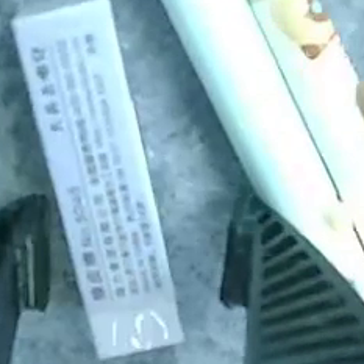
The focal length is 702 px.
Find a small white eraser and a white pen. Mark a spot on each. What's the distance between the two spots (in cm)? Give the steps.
Small white eraser: pixel (96, 177), depth ~ 12.4 cm
White pen: pixel (222, 66), depth ~ 11.5 cm
Offset in the image plane ~ 2.8 cm
Depth offset = 12.4 - 11.5 = 0.9 cm
Total distance = sqrt(offset in the image plane**2 + depth offset**2) = sqrt(2.8**2 + 0.9**2) = 2.9 cm
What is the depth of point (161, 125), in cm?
12.5
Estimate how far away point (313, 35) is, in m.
0.11
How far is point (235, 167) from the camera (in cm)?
12.6
